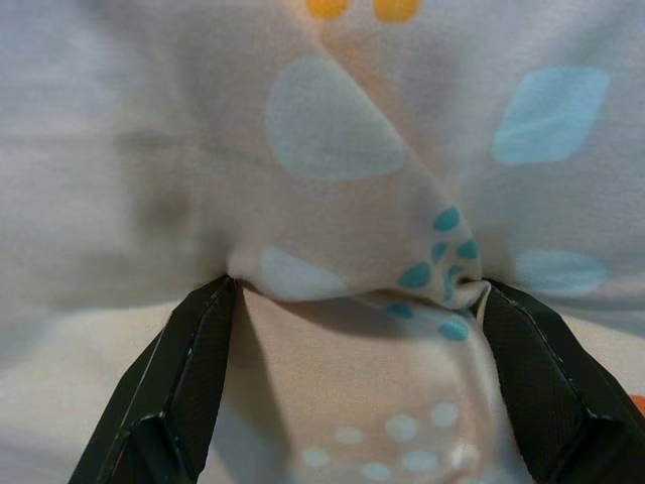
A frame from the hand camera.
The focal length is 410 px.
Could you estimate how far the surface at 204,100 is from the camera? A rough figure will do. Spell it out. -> Seven centimetres.
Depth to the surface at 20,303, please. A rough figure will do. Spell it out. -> Eleven centimetres.
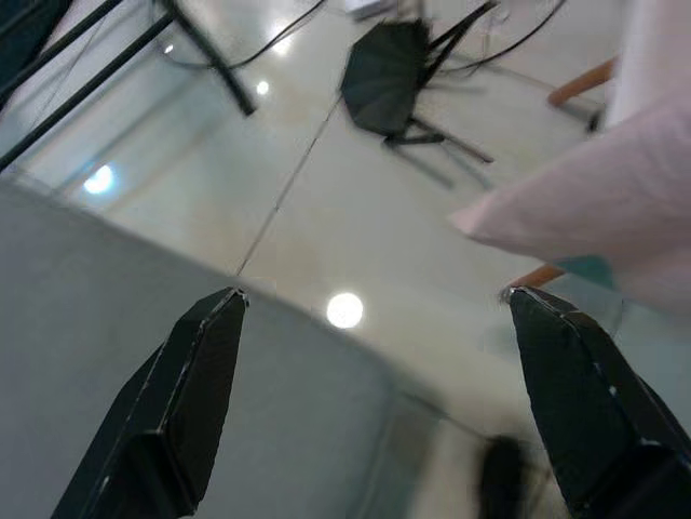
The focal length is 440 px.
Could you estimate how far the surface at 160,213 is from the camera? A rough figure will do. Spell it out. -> Ninety centimetres.
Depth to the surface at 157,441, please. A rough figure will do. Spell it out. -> Seven centimetres.
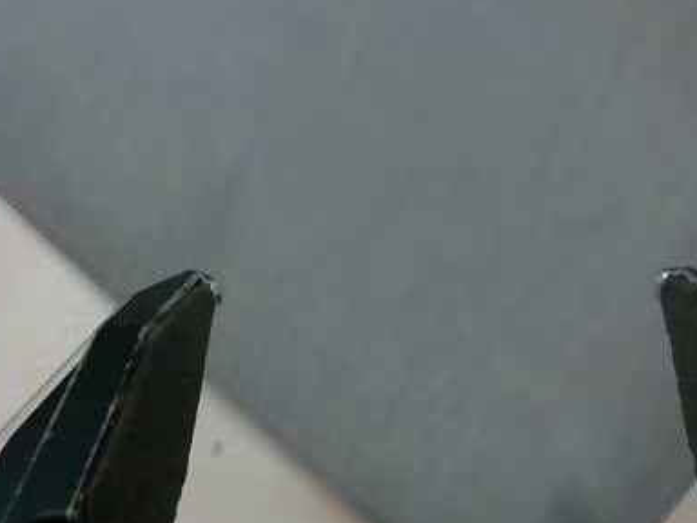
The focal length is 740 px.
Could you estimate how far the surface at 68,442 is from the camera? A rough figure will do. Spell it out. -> Eight centimetres.
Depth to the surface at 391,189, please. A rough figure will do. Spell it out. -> Twenty-seven centimetres.
